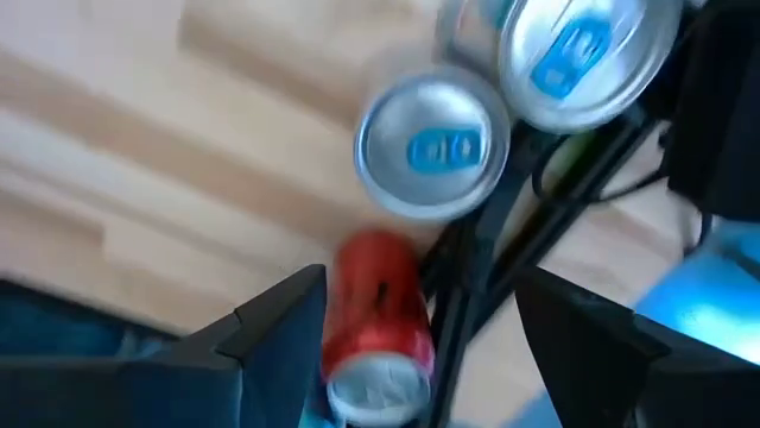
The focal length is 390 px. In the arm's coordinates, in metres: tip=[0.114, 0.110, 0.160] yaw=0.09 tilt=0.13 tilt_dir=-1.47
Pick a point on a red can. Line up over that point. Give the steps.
Red can: pixel (380, 321)
Where the gripper would land: (415, 226)
Error right in the image ≈ -0.013 m
Error up in the image ≈ -0.081 m
Image right, in the arm's axes = (cos(yaw), sin(yaw)) = (cos(0.09), sin(0.09)) = (0.996, 0.090)
Image up, in the arm's axes = (-sin(yaw), cos(yaw)) = (-0.090, 0.996)
Move = error right × image right + error up × image up = -0.013 × (0.996, 0.090) + (-0.081) × (-0.090, 0.996) = (-0.006, -0.082) m
Goal = tip + move = (0.114, 0.110) + (-0.006, -0.082) = (0.108, 0.028) m
Length of the move = √((-0.006)² + (-0.082)²) = 0.082 m
Lined up already (within 0.02 m)? 0.082 ≥ 0.02, so no
